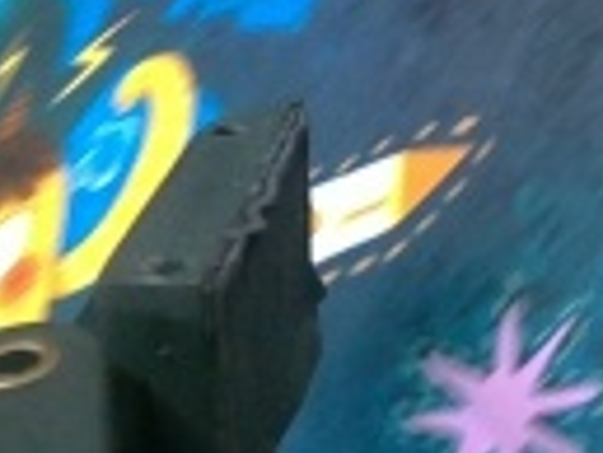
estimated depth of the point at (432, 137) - 5.0 inches
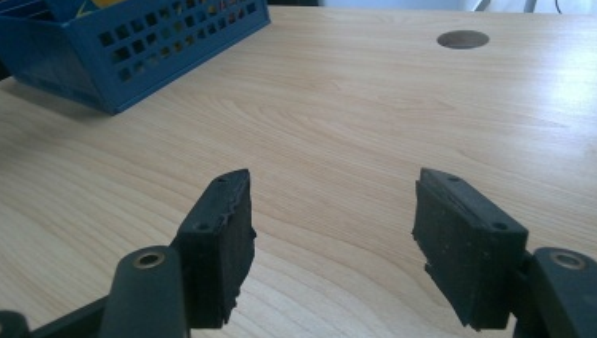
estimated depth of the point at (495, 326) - 2.9 inches
